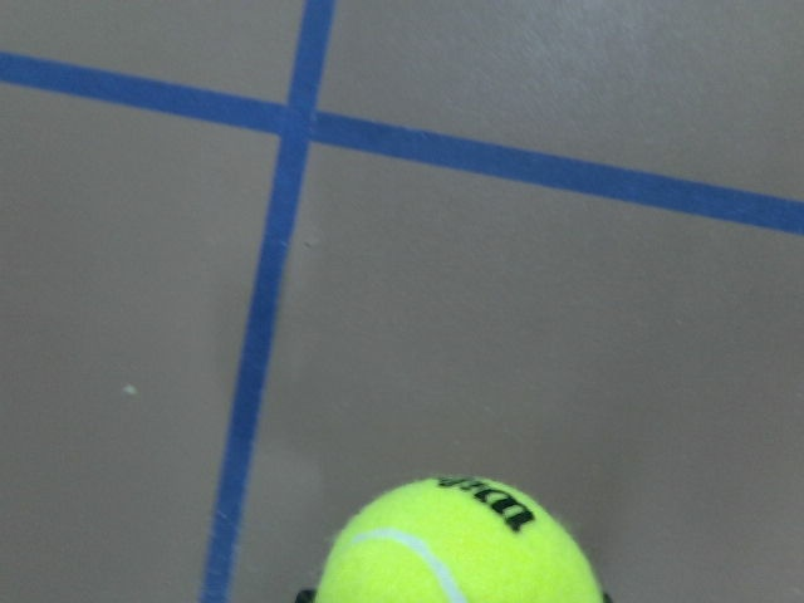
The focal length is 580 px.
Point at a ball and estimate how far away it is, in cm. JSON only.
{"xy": [440, 539], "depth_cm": 12.1}
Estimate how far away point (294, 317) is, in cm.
19.8
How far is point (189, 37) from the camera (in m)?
0.196
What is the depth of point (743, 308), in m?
0.186
